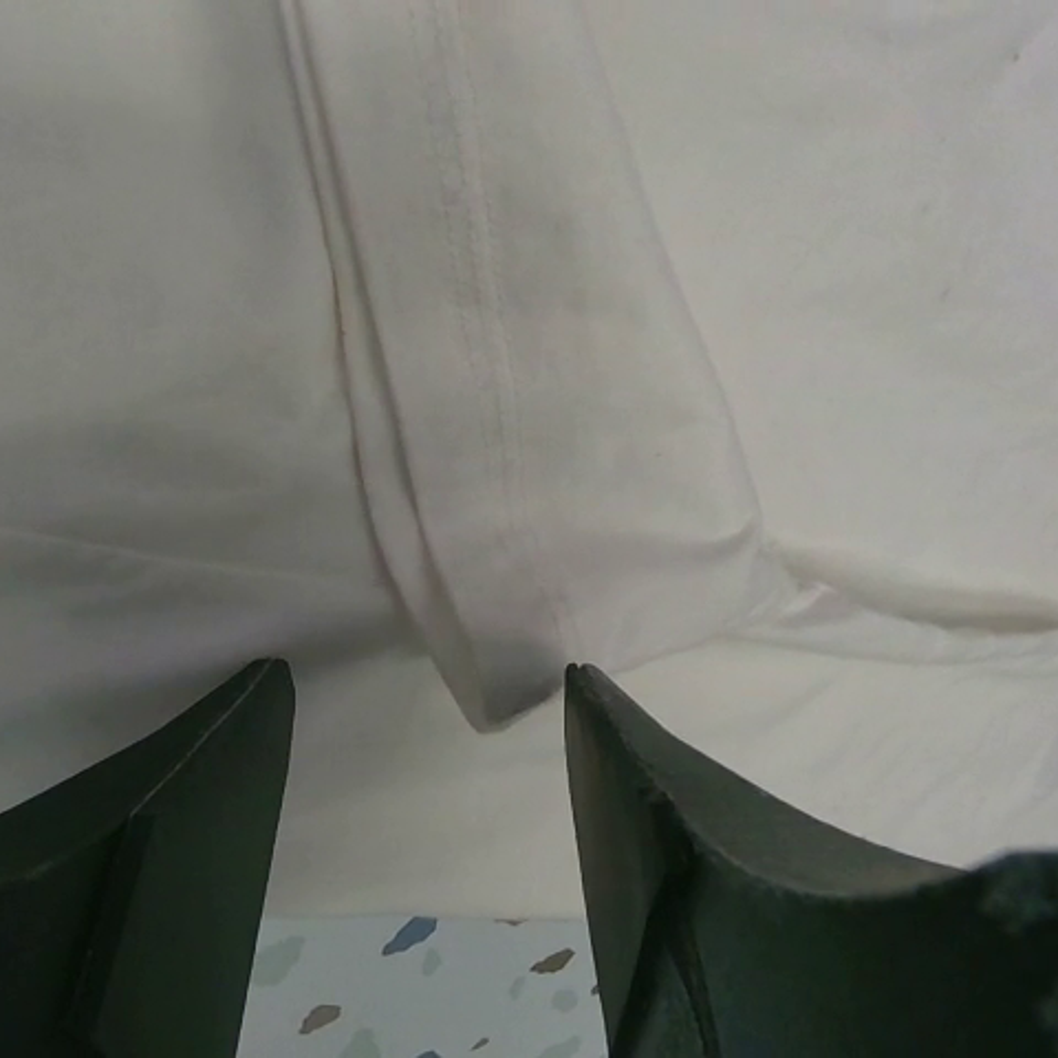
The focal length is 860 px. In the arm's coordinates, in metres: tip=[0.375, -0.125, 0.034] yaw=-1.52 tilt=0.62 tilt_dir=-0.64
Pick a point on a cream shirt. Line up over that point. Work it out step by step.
Cream shirt: pixel (525, 441)
Spot straight below the gripper: (378, 619)
Gap right in the image ≈ 0.024 m
Gap up in the image ≈ 0.036 m
Image right, in the arm's axes = (cos(yaw), sin(yaw)) = (cos(-1.52), sin(-1.52)) = (0.051, -0.999)
Image up, in the arm's axes = (-sin(yaw), cos(yaw)) = (0.999, 0.051)
Move = gap right * image right + gap up * image up = 0.024 * (0.051, -0.999) + 0.036 * (0.999, 0.051) = (0.037, -0.022) m
New position = tip + move = (0.375, -0.125) + (0.037, -0.022) = (0.412, -0.147) m
Length of the move = sqrt(0.037^2 + (-0.022)^2) = 0.043 m
Lined up to begin with (within 0.02 m)? 0.043 >= 0.02, so no
